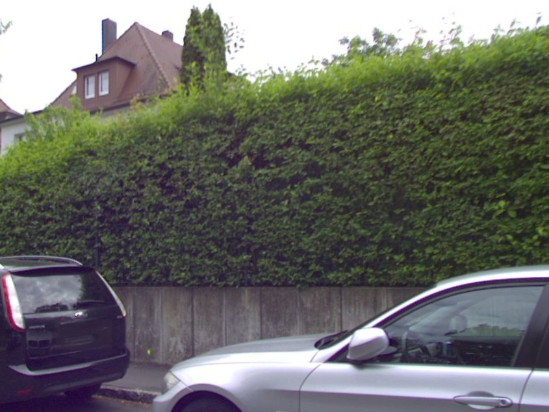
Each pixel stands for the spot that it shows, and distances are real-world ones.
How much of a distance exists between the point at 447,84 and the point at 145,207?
3931 mm

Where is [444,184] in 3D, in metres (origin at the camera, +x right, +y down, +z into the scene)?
(1.68, -0.20, 7.16)

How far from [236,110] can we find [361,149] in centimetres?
177

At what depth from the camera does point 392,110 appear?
7425 millimetres

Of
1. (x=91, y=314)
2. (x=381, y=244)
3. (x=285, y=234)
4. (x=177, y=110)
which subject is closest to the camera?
(x=91, y=314)

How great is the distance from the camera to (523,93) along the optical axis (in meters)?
6.85

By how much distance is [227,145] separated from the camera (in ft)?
27.6

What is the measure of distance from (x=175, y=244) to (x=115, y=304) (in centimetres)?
299

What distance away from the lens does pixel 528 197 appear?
6.47 meters

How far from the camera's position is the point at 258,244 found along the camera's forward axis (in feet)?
25.8

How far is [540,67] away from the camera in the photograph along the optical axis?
22.5 feet

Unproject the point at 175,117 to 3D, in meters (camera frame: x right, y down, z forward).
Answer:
(-1.43, -1.23, 9.30)

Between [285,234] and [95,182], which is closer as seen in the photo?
[285,234]

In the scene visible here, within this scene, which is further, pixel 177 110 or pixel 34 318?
pixel 177 110

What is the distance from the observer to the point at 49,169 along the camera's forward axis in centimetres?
1009

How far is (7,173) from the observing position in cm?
1045

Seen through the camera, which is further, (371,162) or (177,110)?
(177,110)

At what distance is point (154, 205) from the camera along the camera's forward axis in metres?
8.85

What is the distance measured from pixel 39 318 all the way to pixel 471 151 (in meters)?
4.34

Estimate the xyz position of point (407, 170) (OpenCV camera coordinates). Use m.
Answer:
(1.30, -0.34, 7.07)

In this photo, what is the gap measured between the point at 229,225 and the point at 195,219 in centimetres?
136

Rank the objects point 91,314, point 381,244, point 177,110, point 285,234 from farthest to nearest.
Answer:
point 177,110 > point 285,234 > point 381,244 > point 91,314

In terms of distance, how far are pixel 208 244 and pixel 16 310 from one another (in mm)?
3615
